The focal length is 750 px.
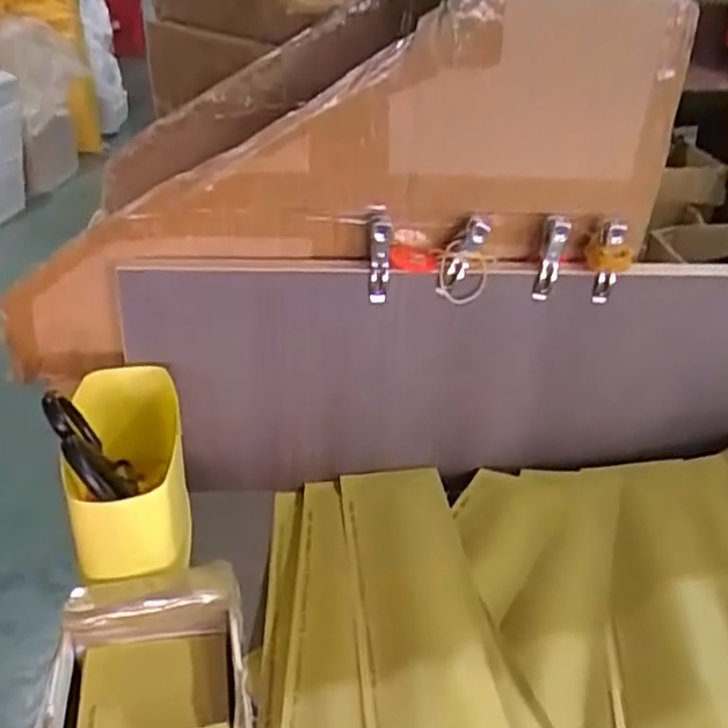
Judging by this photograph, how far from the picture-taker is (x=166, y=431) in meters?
0.586

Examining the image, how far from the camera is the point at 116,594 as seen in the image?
44.9 centimetres

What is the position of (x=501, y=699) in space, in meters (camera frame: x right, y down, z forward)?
(0.070, 0.170, 0.382)

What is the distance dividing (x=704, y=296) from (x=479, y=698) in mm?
341

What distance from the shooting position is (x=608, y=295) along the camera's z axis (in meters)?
0.550

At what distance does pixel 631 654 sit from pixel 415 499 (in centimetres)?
21.0

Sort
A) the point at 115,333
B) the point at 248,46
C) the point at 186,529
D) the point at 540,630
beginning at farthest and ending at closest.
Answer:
the point at 248,46 → the point at 115,333 → the point at 186,529 → the point at 540,630

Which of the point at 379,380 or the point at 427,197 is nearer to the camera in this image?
the point at 427,197

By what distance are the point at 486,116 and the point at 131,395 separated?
331mm

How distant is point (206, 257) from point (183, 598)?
0.761 ft

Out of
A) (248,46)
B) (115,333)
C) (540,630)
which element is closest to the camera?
(540,630)

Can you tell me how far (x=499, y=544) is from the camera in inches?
20.60

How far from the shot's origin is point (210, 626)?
455mm

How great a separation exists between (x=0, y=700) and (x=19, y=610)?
22.4 centimetres

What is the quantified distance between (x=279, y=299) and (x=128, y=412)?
148 millimetres

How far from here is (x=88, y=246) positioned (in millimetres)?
523

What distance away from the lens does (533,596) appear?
1.579 ft

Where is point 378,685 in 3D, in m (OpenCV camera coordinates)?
(0.008, 0.175, 0.410)

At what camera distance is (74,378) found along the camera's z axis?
1.923ft

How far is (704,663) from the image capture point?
16.09 inches

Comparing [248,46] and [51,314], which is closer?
[51,314]

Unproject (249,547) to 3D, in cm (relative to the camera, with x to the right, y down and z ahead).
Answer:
(-9.0, 14.5, 59.3)
